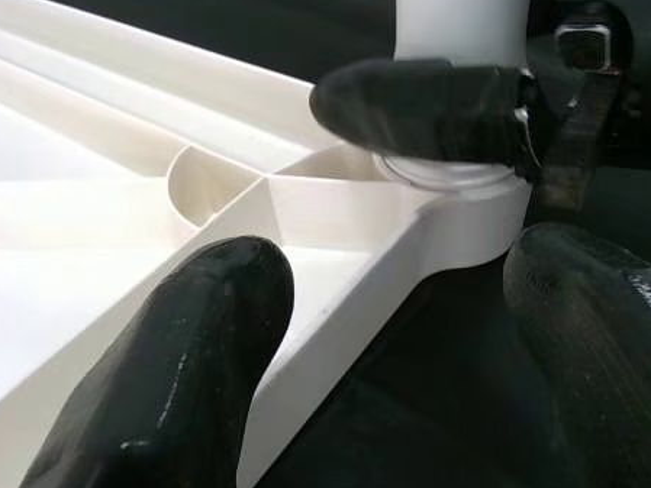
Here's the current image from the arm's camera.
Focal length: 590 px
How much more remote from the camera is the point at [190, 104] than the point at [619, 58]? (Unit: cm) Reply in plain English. 12.4 centimeters farther.
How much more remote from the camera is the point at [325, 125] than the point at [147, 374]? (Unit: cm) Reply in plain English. 12.1 centimeters farther.
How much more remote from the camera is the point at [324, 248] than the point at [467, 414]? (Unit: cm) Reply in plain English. 3.5 centimeters farther.
